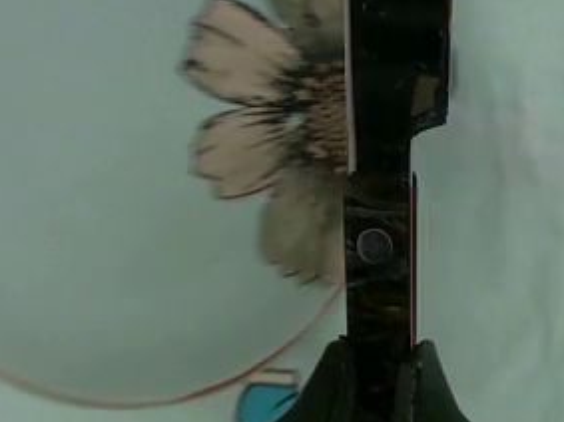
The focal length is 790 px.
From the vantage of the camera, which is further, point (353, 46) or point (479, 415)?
point (479, 415)

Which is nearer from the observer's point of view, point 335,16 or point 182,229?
point 335,16

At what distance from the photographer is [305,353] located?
0.828 feet

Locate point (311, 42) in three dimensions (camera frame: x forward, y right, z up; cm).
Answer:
(22.8, 0.9, 4.7)

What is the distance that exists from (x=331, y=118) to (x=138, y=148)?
6.6 centimetres

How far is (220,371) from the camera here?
259 millimetres

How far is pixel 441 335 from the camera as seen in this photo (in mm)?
236

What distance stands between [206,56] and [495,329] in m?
0.119

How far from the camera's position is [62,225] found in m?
0.273

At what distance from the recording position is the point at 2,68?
26.9 centimetres

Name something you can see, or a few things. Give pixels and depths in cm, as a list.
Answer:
- knife (381, 231): 13.3 cm

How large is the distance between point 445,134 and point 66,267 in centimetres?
13.4

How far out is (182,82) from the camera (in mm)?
248

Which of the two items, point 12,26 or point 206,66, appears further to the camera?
point 12,26

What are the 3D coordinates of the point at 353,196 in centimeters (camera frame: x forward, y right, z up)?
(13.2, 1.2, 0.2)

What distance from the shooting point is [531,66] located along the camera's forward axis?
0.214 m

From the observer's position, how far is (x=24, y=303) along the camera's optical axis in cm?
28.4

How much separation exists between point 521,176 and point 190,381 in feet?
0.413
